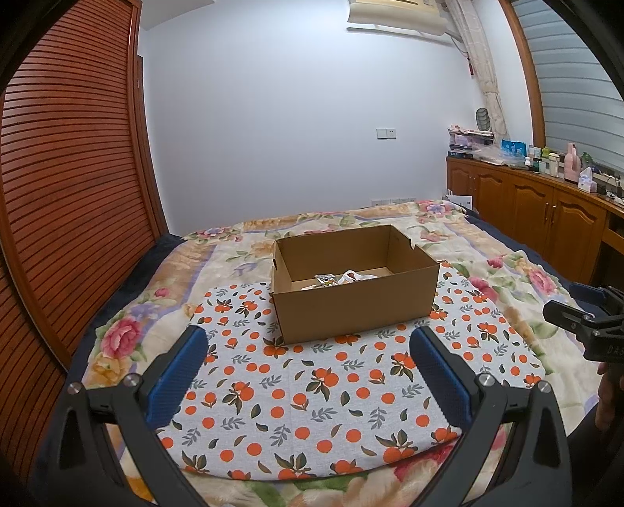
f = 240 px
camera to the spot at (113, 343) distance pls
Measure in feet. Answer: approximately 1.2 ft
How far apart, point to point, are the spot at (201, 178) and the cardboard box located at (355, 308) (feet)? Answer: approximately 5.9 ft
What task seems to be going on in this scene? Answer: The gripper seems to be getting ready to pick items out of or place them into an open container on a bed.
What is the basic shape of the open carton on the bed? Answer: a rectangular box
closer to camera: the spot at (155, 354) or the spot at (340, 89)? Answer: the spot at (155, 354)
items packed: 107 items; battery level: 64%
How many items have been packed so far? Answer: 107 items
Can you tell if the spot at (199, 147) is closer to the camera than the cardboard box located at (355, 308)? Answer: no
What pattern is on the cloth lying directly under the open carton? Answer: orange fruit and grey leaves
